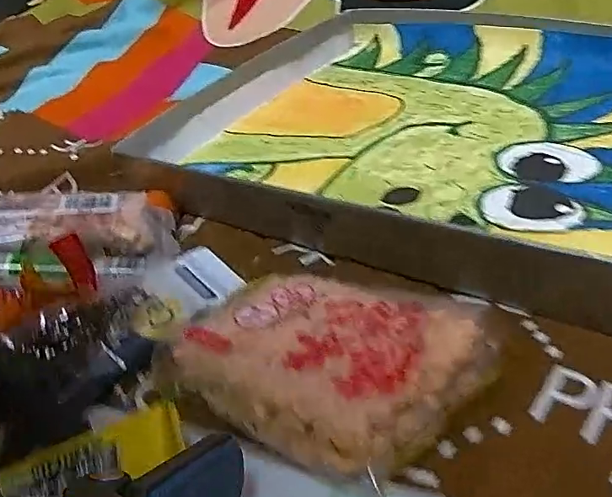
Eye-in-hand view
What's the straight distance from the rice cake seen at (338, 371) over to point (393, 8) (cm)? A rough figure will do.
Best guess: 44 cm.
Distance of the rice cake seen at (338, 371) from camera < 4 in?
no
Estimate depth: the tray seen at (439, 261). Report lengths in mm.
240 mm, roughly.
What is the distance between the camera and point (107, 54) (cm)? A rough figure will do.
53 cm.
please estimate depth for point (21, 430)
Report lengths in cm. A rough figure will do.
It's about 18 cm away.
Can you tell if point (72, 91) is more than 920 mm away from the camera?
no
